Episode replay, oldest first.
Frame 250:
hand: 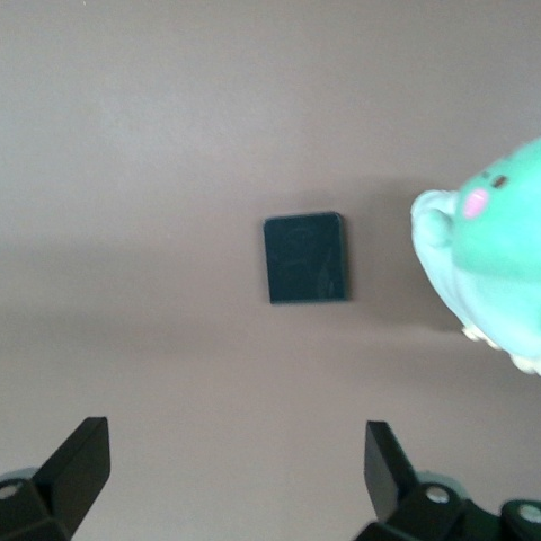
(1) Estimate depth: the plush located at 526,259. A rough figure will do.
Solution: 0.22 metres
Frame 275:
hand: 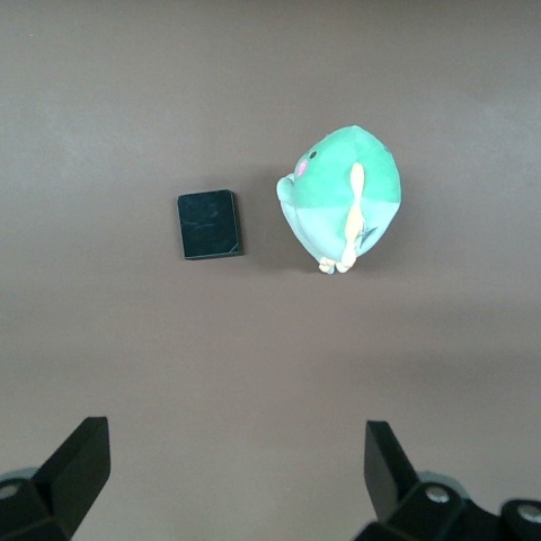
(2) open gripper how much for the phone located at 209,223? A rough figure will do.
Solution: 0.08 metres
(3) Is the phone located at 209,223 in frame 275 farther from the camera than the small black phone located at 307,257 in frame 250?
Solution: yes
